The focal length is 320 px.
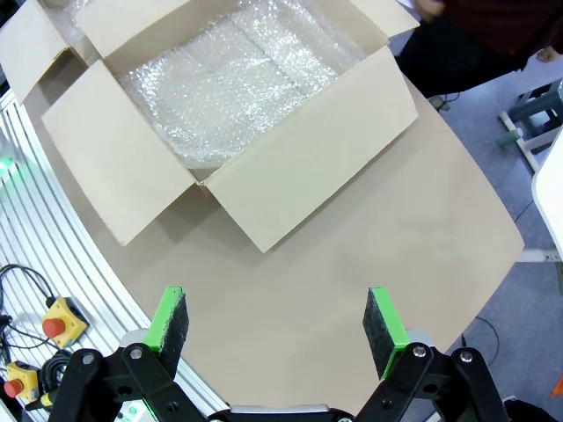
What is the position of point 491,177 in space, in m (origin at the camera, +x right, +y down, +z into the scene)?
(1.136, -0.217, 1.462)

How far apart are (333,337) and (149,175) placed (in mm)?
349

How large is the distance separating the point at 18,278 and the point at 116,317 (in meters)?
0.282

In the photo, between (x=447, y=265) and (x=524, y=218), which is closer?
(x=447, y=265)

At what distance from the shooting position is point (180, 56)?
1.569 ft

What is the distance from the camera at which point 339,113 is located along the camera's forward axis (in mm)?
422

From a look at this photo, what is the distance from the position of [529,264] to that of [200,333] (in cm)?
183.6

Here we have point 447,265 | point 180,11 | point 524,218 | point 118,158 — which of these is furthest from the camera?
point 524,218

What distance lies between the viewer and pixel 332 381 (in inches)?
17.76

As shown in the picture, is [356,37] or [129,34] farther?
[356,37]

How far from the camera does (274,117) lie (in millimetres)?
470

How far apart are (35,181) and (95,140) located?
1.281ft

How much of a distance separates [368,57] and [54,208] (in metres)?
0.688

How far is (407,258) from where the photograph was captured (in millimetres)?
482

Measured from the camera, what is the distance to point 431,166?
1.653 ft

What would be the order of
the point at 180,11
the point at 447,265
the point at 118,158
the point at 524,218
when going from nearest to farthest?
the point at 118,158, the point at 180,11, the point at 447,265, the point at 524,218

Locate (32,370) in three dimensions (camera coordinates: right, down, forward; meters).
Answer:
(-0.586, 0.360, 0.513)

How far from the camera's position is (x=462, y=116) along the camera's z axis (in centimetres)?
148.4

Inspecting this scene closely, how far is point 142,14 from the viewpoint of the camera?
40.1 centimetres

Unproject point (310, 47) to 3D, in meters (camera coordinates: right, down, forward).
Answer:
(0.047, -0.287, 0.486)

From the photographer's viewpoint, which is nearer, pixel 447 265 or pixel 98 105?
pixel 98 105

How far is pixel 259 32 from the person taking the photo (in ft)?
1.591

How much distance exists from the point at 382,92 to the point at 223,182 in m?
0.273
